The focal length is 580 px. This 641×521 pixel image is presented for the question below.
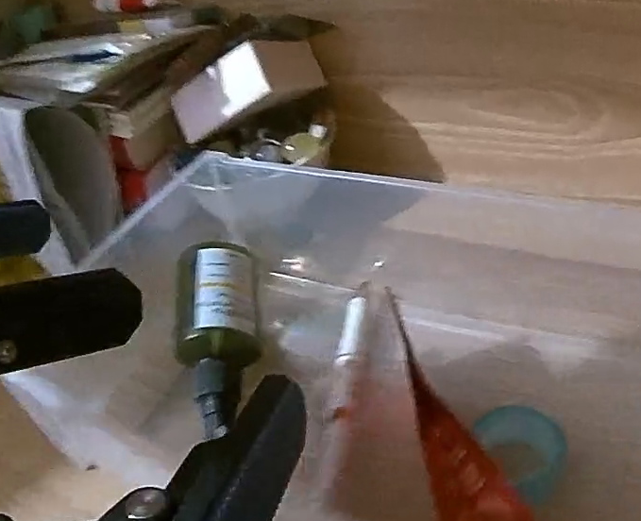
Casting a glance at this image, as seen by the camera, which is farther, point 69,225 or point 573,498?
point 69,225

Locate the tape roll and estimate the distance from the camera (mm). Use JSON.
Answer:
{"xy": [527, 448], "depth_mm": 220}

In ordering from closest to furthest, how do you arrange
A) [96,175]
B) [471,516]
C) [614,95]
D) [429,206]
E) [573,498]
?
[471,516], [573,498], [429,206], [614,95], [96,175]

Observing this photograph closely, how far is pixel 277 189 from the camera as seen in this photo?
299 millimetres

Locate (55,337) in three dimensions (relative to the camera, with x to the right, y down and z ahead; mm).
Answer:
(-62, 17, 124)

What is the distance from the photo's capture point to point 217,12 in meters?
0.391

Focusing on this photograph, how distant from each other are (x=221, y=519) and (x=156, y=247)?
0.739 ft

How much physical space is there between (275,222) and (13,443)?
0.198m

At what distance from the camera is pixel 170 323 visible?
0.988 feet

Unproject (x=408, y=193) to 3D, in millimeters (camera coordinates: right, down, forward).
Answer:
(39, -30, 259)

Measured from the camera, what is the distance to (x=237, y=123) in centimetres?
35.7

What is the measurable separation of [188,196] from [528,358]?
19.1 cm

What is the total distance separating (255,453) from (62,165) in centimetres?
30.0

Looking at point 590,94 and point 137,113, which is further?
point 137,113

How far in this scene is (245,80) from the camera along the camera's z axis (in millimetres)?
328

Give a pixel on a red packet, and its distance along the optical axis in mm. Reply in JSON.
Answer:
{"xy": [470, 477], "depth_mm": 162}

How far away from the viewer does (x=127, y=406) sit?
27.8cm

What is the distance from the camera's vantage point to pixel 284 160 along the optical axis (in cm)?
35.0

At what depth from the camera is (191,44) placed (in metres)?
0.356
